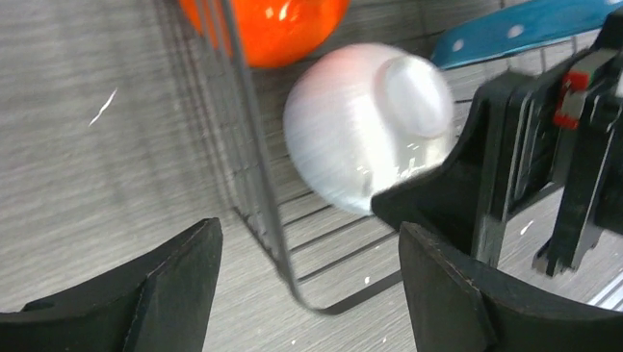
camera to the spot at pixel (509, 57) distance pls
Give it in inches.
approximately 17.2 in

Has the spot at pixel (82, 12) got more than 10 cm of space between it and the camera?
yep

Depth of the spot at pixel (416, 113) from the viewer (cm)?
approximately 24.3 cm

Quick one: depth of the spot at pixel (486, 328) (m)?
approximately 0.073 m

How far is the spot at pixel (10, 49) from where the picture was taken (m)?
approximately 0.220 m

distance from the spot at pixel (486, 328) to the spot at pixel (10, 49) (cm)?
approximately 25.8 cm

